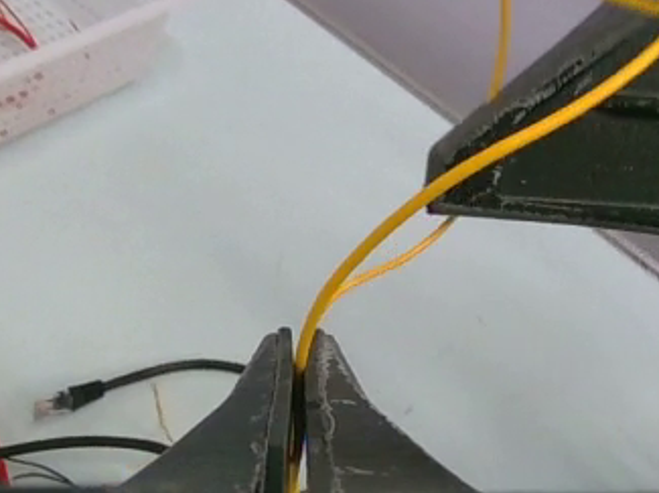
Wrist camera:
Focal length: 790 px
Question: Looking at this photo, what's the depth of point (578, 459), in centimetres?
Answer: 54.1cm

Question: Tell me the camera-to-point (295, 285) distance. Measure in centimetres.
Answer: 57.5cm

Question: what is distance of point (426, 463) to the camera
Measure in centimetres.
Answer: 8.7cm

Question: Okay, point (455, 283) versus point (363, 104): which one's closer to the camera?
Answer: point (455, 283)

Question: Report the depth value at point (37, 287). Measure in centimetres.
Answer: 51.9cm

